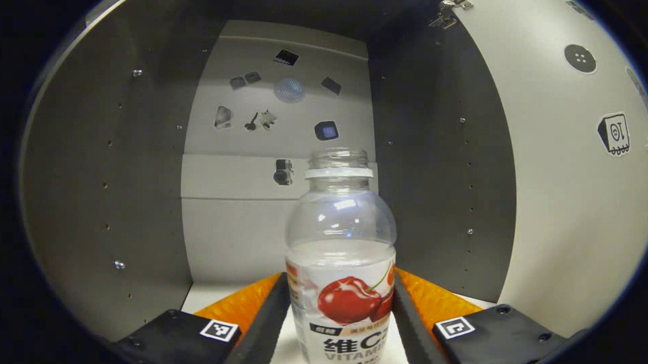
**The spot at pixel 363,333 is it farther from camera than the spot at pixel 401,82?**
No

**Depth estimate for the bottle at 341,267, please. Round it.**
4 in

**how far behind the spot at pixel 486,80, depth-wise, is the spot at pixel 266,203? Round it.**
6 in

**Report the depth value at the spot at pixel 364,78. Round it.**
17 in

**What's the straight distance from the bottle at 341,267 over to the spot at pixel 364,78? Round it.**
19 in

**depth from camera for the spot at pixel 302,293
Round it.**
4 in

**Need depth of the spot at pixel 463,123 from the camera. Round it.**
9 in

**What distance is there between the spot at pixel 363,333 and the spot at pixel 401,82? Round it.**
16 in

